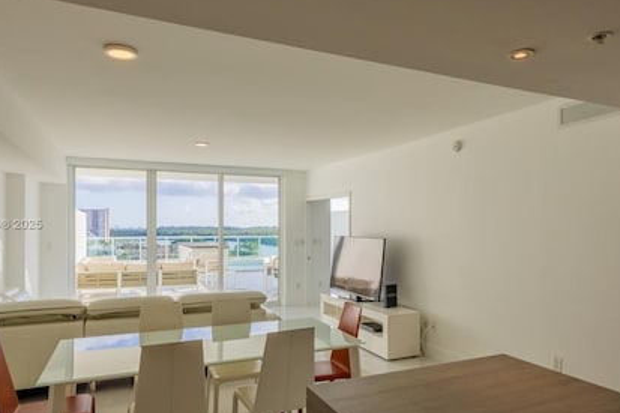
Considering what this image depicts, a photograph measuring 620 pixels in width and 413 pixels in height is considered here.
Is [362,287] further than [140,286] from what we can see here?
No

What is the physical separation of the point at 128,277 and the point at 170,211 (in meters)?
1.23

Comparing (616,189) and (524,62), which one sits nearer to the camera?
(524,62)

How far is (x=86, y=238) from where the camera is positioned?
22.1ft

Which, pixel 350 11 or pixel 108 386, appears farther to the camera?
pixel 108 386

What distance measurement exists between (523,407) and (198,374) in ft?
5.27

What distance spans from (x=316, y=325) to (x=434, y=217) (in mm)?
2046

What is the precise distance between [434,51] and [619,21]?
0.60 metres

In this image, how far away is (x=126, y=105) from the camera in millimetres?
3649

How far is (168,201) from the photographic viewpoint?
706 centimetres

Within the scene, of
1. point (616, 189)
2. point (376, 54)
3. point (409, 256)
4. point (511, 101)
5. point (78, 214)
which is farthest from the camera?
point (78, 214)

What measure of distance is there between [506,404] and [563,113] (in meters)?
2.79

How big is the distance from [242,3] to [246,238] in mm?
6423

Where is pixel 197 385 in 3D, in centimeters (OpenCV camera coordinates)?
(-60, 96, 223)

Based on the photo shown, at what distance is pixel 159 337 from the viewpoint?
2.91 meters

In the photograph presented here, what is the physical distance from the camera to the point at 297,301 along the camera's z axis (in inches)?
302

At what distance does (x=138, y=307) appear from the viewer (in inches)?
144

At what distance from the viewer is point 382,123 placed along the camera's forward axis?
4128 millimetres

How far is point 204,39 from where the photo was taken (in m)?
2.35

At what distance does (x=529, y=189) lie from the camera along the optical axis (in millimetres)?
3542

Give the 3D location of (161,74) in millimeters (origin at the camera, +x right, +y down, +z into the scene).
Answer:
(-979, -870, 2887)

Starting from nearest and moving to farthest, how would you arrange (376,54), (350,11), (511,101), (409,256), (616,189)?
1. (350,11)
2. (376,54)
3. (616,189)
4. (511,101)
5. (409,256)

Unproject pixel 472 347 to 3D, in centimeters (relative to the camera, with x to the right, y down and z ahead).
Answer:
(160, 140, 401)
